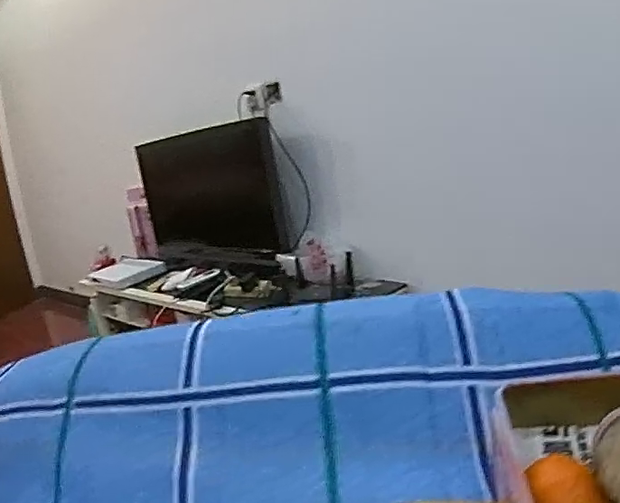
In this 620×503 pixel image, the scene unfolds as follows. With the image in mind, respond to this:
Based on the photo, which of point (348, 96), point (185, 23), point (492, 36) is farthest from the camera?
point (185, 23)

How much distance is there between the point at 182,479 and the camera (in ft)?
0.87

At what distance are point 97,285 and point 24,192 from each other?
2095mm

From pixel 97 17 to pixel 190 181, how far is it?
125.7cm

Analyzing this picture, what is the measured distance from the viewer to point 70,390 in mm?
316

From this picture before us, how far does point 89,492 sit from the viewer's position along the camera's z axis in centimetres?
26.5

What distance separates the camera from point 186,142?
1.95 meters

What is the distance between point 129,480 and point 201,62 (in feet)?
6.50

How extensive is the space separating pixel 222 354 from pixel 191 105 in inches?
77.77

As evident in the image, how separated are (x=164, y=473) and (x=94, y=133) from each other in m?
2.82

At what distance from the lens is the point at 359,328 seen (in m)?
0.31

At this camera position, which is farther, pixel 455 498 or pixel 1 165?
pixel 1 165

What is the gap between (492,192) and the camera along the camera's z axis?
136.5cm

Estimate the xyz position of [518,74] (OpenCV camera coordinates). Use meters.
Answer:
(0.486, -0.451, 1.235)

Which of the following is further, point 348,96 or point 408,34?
point 348,96

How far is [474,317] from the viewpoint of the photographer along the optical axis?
0.993 ft

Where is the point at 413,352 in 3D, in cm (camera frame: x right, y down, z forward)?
(5.7, 5.5, 29.5)

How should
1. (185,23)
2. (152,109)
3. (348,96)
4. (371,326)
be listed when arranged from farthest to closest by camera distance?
(152,109)
(185,23)
(348,96)
(371,326)

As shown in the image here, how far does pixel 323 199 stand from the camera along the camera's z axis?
5.828ft

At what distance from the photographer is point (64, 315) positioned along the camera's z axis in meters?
3.61

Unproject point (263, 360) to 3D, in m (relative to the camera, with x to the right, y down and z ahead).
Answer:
(-0.027, 0.061, 0.309)

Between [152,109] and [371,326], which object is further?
[152,109]

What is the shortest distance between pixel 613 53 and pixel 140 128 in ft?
6.52
